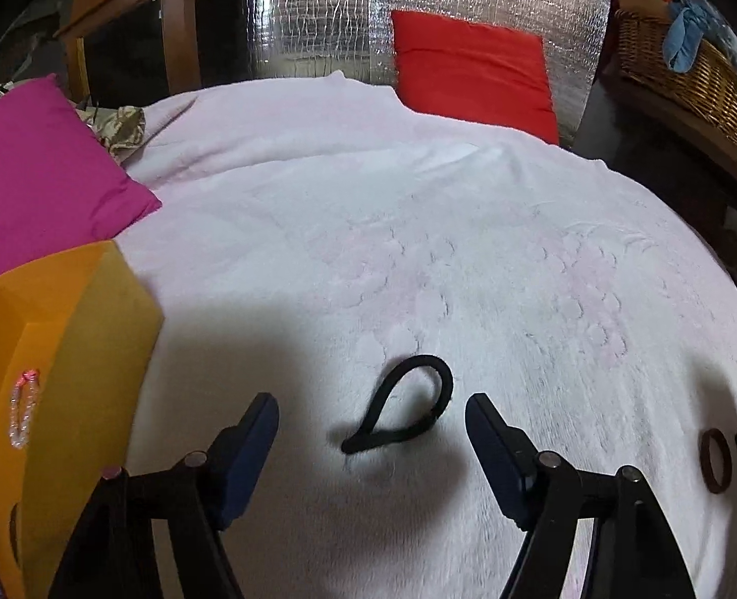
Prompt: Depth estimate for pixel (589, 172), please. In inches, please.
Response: approximately 15.8 in

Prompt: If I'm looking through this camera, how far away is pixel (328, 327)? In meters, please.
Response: approximately 0.162 m

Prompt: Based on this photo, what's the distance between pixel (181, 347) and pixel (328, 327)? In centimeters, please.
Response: approximately 8.4 cm

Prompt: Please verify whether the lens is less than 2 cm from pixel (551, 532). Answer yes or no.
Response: no

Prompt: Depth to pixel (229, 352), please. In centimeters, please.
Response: approximately 14.8 cm

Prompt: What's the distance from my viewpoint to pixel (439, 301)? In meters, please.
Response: approximately 0.177 m

